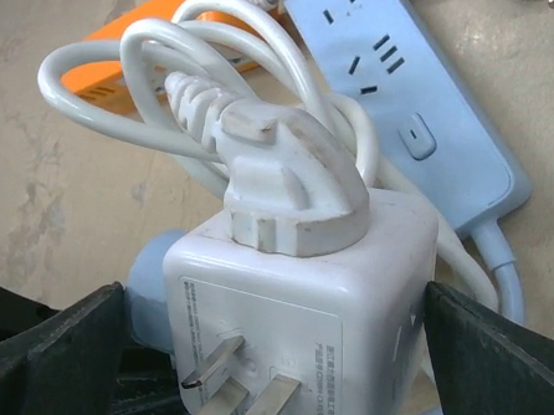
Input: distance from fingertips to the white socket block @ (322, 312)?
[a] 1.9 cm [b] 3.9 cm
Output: [b] 3.9 cm
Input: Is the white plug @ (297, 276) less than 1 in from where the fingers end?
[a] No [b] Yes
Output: [a] No
